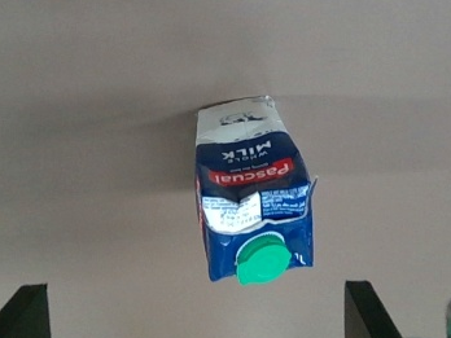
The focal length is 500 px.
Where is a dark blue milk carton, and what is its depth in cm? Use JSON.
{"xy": [254, 187], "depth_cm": 31.0}
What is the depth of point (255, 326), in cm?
58.0
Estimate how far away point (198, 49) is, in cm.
46.3
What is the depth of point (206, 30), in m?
0.456
